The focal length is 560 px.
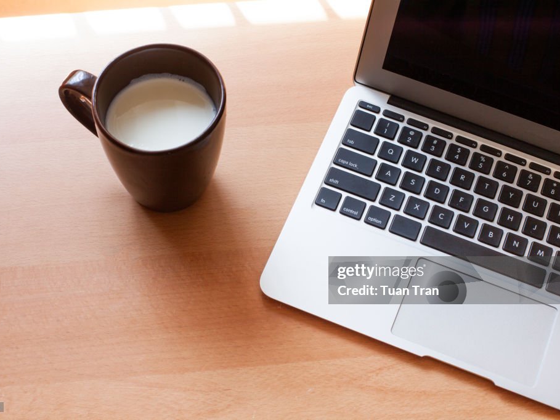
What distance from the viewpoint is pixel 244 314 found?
520mm

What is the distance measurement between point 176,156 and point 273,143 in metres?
0.17

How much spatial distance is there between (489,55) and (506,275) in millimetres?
206

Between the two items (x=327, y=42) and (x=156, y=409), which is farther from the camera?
(x=327, y=42)

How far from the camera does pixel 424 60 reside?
0.55 meters

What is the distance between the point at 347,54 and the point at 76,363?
44cm

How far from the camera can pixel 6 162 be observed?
0.57m

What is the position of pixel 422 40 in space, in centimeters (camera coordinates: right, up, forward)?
(14, 16, 54)

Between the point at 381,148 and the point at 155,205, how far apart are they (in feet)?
0.75

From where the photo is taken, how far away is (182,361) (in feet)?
1.64

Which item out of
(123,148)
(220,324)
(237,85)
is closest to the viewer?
(123,148)

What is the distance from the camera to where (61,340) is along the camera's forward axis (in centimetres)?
50

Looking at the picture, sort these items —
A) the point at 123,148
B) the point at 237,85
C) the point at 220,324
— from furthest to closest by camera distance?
the point at 237,85, the point at 220,324, the point at 123,148

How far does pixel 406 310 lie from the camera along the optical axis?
52cm

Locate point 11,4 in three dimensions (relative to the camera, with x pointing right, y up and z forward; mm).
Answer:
(-412, 316, 850)

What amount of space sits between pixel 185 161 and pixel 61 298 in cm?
19

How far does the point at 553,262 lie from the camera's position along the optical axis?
530mm

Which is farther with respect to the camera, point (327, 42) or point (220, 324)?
point (327, 42)

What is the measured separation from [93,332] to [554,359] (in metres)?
0.42

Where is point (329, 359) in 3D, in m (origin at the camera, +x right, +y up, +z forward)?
(0.04, -0.14, 0.51)

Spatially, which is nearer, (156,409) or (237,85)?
(156,409)

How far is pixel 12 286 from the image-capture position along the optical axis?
522 mm

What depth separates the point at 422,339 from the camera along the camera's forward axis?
1.67ft
